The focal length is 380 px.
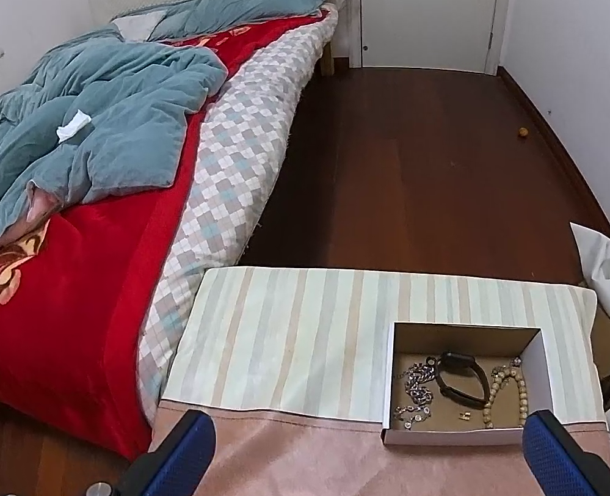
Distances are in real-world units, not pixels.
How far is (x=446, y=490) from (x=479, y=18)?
7.916 feet

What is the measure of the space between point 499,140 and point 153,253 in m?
1.57

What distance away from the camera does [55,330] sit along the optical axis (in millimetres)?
472

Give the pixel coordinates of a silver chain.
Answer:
(416, 390)

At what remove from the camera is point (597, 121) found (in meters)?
1.04

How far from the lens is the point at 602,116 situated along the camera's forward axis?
993 mm

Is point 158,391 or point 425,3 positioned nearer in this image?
point 158,391

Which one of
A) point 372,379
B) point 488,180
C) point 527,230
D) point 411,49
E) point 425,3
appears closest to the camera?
point 372,379

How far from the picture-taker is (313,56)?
128.1 centimetres

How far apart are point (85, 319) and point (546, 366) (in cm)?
60.1

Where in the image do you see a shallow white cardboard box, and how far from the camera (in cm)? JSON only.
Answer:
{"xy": [462, 437], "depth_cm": 31.3}

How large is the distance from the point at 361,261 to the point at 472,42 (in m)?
1.78

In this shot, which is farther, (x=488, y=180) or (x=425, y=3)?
(x=425, y=3)

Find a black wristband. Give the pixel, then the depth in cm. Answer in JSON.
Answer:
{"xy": [462, 374], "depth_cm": 40.5}

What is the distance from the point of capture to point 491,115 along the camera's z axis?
169.1 cm

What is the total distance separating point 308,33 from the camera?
4.407 ft

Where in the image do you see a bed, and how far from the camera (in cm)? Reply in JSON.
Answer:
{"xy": [59, 267], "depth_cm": 55.7}

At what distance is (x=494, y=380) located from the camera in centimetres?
38.6

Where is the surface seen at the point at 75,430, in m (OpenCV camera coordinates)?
(-0.460, 0.320, 0.558)

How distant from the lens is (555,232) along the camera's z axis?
111.9 centimetres

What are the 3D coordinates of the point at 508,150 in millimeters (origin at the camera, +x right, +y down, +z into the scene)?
(888, -469, 1466)
